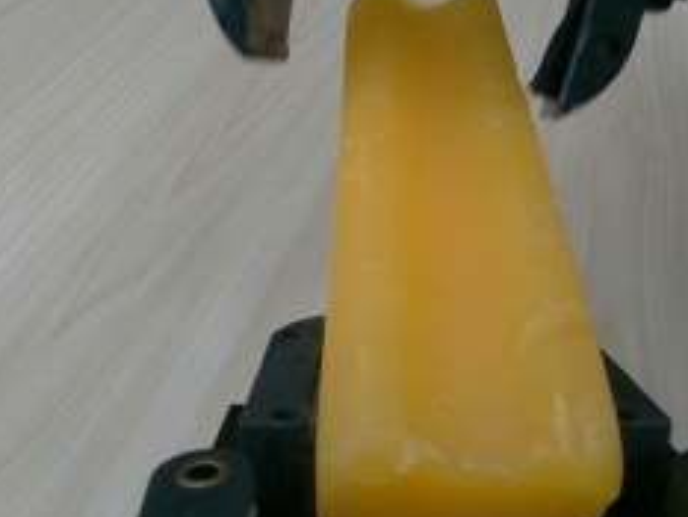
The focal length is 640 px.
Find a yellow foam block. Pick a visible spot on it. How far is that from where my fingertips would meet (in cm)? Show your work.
Where the fingertips would meet: pixel (426, 364), depth ≈ 11.4 cm
Yellow foam block: pixel (470, 432), depth ≈ 6.1 cm
Forward = object depth - fingertip depth = 6.1 - 11.4 = -5.3 cm
Right of the fingertips ≈ 0.0 cm
Down from the fingertips ≈ 0.3 cm
Distance = √(forward² + right² + down²) = √((-5.3)² + 0.0² + 0.3²) = 5.3 cm
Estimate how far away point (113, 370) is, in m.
0.23
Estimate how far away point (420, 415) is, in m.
0.06
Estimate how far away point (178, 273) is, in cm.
26.1
